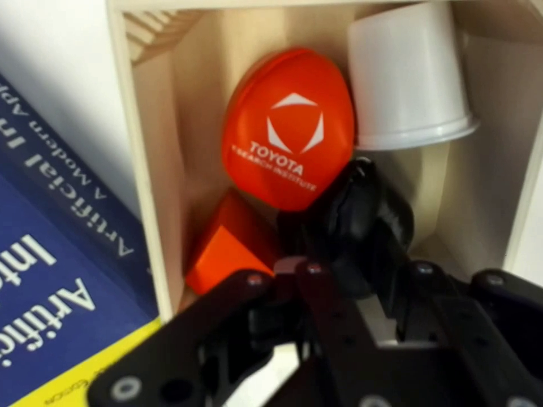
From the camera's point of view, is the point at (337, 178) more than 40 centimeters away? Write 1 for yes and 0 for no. 0
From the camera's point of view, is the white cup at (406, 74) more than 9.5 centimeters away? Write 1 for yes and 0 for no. 1
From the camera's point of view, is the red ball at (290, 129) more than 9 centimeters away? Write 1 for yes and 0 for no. 1
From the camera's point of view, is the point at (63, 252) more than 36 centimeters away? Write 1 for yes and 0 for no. 0
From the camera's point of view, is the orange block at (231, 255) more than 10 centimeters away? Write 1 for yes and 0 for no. 1
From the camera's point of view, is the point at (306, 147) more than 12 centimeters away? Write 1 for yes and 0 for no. 1
